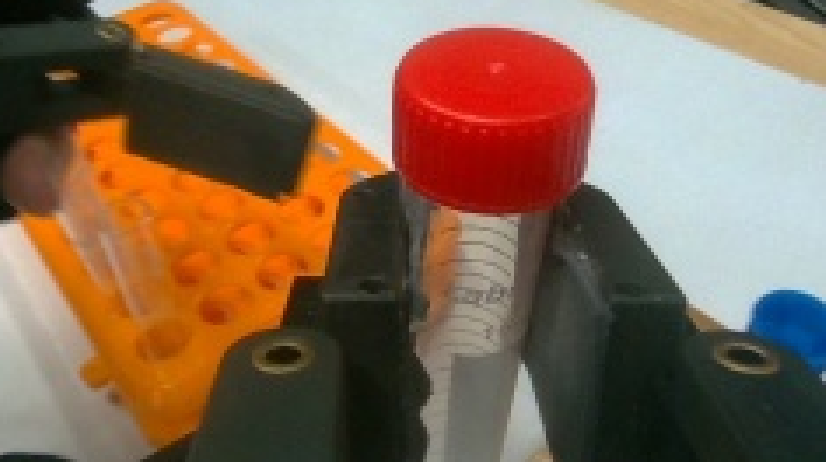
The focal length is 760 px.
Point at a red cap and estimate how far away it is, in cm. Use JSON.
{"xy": [495, 89], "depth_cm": 6.7}
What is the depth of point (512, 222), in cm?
7.1
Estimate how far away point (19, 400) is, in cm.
28.8
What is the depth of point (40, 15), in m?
0.174
